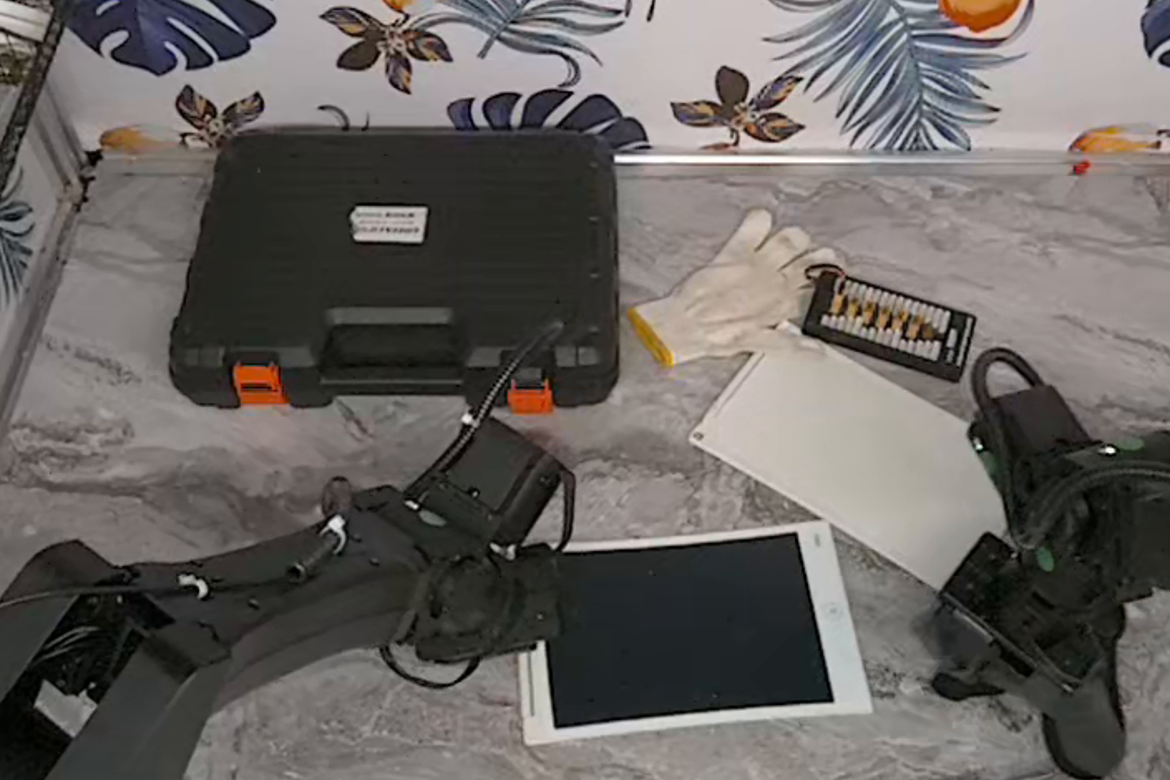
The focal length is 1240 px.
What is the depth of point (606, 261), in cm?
108.7
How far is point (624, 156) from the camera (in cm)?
129.3
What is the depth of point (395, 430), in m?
1.049
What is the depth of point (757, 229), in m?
1.180
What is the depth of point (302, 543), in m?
0.604
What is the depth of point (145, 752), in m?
0.456
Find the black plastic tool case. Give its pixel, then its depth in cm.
(347, 269), 107.7 cm
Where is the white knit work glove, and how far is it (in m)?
(754, 284), 1.140 m
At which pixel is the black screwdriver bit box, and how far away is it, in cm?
(930, 337), 108.8 cm
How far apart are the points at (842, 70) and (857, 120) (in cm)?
7.0
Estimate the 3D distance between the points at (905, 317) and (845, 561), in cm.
24.4
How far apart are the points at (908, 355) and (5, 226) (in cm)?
84.2
